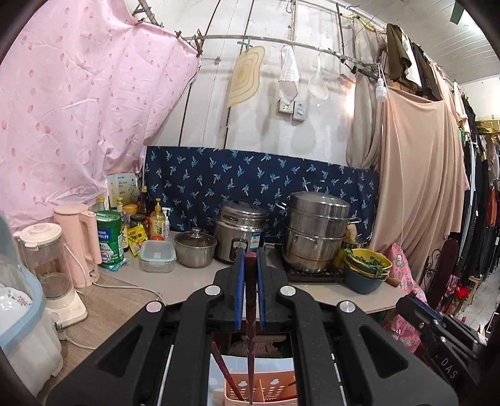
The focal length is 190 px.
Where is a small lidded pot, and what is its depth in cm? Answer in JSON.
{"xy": [195, 247], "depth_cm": 73.9}
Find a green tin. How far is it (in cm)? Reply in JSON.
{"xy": [109, 237], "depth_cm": 54.9}
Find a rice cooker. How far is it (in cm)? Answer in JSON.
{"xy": [241, 230], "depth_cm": 80.0}
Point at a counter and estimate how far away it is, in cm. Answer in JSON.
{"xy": [194, 275], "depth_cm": 70.4}
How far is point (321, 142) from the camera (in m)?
1.149
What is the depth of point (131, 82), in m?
0.643
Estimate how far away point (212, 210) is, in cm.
108.5
